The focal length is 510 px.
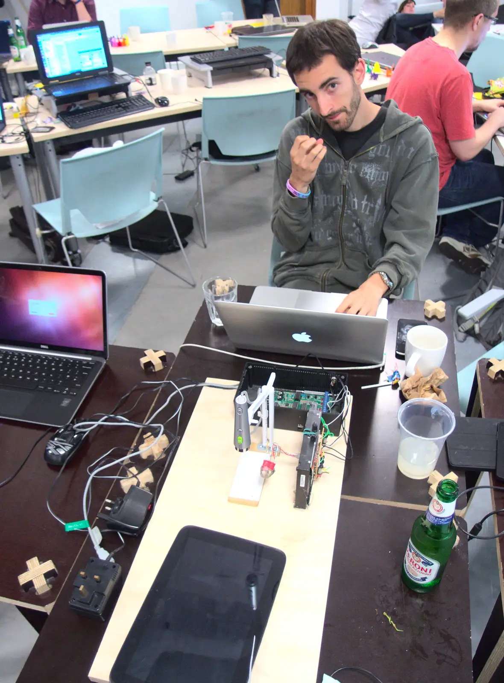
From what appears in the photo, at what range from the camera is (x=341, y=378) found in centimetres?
108

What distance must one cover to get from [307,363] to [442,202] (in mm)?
1542

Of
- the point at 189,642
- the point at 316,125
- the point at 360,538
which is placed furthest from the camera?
the point at 316,125

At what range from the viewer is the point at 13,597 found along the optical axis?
832 millimetres

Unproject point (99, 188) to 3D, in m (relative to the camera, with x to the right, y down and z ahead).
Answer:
(-0.66, -0.66, 2.18)

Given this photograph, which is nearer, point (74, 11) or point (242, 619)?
point (242, 619)

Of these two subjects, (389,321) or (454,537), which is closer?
(454,537)

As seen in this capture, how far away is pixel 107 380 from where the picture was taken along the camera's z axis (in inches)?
47.2

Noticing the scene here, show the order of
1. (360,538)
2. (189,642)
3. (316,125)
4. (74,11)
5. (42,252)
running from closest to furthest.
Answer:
(189,642) → (360,538) → (316,125) → (42,252) → (74,11)

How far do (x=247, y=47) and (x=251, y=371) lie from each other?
3066mm

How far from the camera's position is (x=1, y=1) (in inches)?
190

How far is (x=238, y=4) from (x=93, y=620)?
5.05 m

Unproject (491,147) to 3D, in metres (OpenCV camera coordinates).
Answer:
(1.42, -1.15, 3.01)

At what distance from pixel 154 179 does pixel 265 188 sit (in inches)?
47.2

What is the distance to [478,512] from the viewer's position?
1.36 meters

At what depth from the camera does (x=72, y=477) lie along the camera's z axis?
992mm

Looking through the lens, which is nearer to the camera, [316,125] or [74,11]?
[316,125]

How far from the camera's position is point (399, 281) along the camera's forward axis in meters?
1.37

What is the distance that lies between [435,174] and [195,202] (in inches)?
90.1

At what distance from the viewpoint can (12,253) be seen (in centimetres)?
304

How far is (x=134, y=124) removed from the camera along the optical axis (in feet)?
9.27

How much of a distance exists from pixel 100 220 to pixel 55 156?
2.47ft

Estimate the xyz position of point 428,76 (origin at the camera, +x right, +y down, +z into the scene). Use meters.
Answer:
(0.70, -1.05, 2.02)
